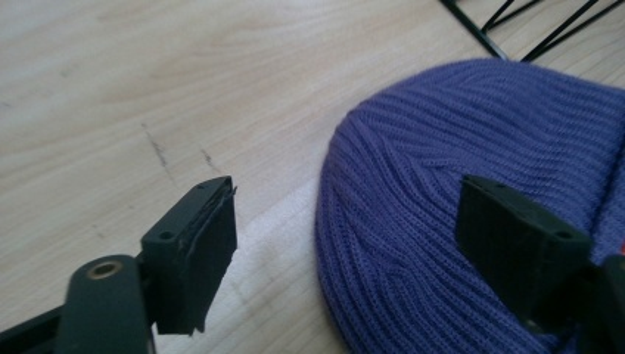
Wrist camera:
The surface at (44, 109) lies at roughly 17.8cm from the camera.
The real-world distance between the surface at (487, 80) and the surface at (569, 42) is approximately 8.9cm.
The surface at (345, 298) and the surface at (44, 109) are 19.2cm apart.
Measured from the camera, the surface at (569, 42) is 21.4cm away.
